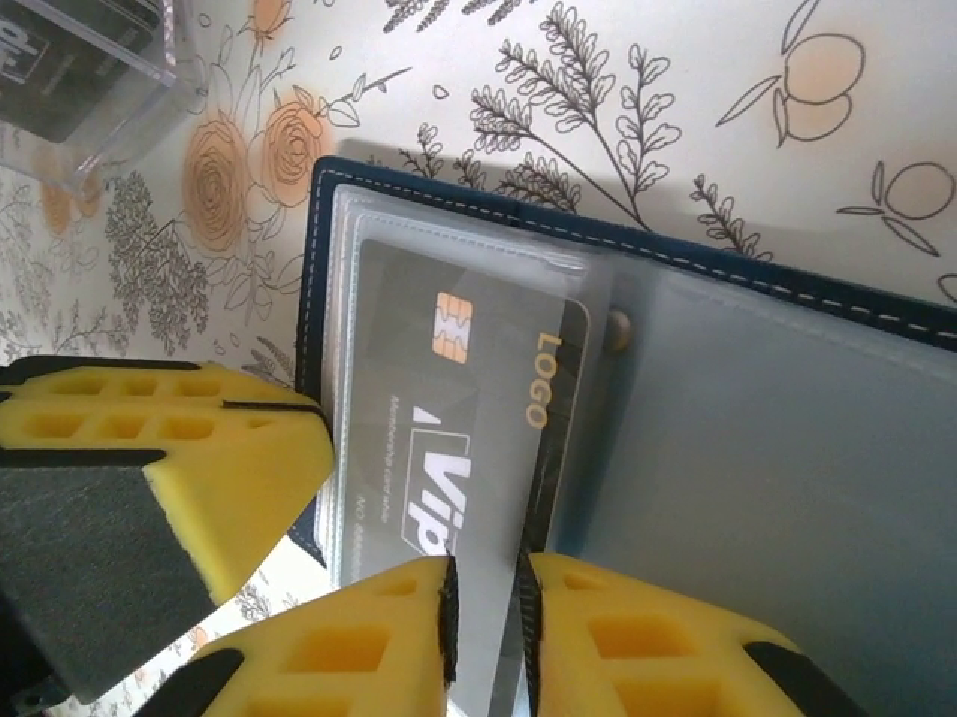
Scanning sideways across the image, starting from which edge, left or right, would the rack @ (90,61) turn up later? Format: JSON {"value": "right"}
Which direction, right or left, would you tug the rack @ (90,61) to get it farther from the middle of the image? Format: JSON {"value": "left"}
